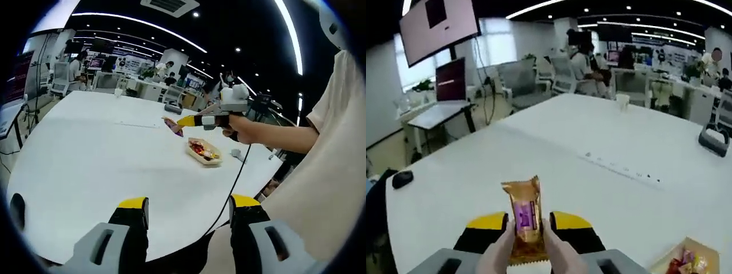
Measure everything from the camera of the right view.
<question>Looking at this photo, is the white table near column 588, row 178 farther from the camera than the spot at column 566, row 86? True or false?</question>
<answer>false</answer>
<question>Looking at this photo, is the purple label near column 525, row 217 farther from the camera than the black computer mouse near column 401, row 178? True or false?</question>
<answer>false</answer>
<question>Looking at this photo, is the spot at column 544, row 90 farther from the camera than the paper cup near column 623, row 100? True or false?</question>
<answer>true</answer>
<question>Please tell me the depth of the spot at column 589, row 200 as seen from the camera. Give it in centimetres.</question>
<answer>about 33.9 cm</answer>
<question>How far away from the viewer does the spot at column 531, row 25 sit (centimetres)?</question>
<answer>about 500.7 cm</answer>
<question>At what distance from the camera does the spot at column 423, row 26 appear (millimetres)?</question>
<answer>about 488 mm</answer>
